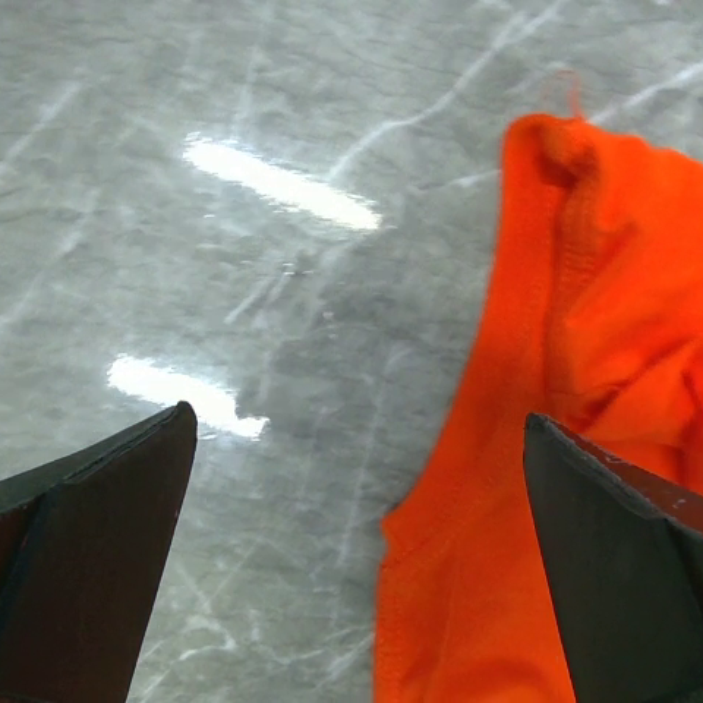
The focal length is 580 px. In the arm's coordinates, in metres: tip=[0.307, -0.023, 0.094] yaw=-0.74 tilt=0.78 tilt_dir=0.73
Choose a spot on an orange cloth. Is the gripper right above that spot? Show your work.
Orange cloth: pixel (667, 314)
Going straight down, the gripper lands at: (345, 377)
Offset right in the picture ≈ 0.122 m
Offset up in the picture ≈ 0.028 m
Picture right, in the arm's axes = (cos(yaw), sin(yaw)) = (cos(-0.74), sin(-0.74)) = (0.738, -0.674)
Picture up, in the arm's axes = (-sin(yaw), cos(yaw)) = (0.674, 0.738)
Move = offset right × picture right + offset up × picture up = 0.122 × (0.738, -0.674) + 0.028 × (0.674, 0.738) = (0.109, -0.062) m
Goal = tip + move = (0.307, -0.023) + (0.109, -0.062) = (0.416, -0.085) m
Distance to move = √(0.109² + (-0.062)²) = 0.125 m
Lined up (within 0.02 m)? 0.125 ≥ 0.02, so no
